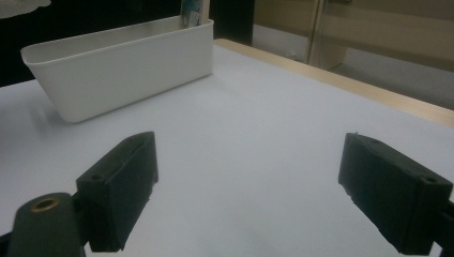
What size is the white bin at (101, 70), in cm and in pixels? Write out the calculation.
Physical size ≈ 25.6 cm
Edge pixels: (42, 85), (212, 52)
Apparent size = √((212 − 42)² + (85 − 52)²) = 173 px
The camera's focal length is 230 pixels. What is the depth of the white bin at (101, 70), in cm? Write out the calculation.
Depth = focal length × physical size / apparent size = 230 × 25.6 / 173 = 34.0 cm
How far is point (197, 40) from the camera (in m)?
0.388
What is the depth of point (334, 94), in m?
0.380
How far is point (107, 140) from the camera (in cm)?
30.3
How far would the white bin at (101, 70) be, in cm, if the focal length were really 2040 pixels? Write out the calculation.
Depth = focal length × physical size / apparent size = 2040 × 25.6 / 173 = 301.9 cm
